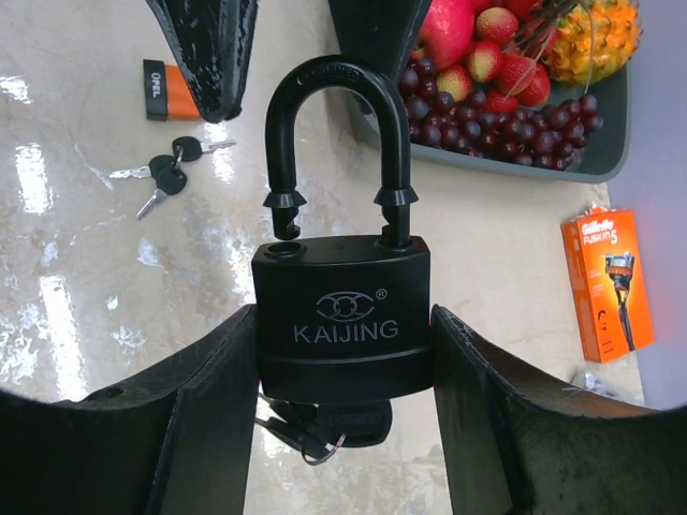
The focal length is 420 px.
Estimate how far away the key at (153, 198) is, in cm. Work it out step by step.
Actual size ≈ 5.2 cm
Opposite edges: (137, 215), (181, 170)
Size in the image = √((181 - 137)² + (215 - 170)²) = 63 px
Distance = focal length · actual size / size in the image = 420 · 5.2 / 63 = 34.7 cm
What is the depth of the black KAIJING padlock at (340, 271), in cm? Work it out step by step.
Actual size ≈ 10.0 cm
Opposite edges: (334, 56), (345, 402)
Size in the image = √((345 - 334)² + (402 - 56)²) = 346 px
Distance = focal length · actual size / size in the image = 420 · 10.0 / 346 = 12.1 cm
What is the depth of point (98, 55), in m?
0.342
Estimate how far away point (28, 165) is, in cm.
32.2
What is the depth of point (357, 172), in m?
0.424
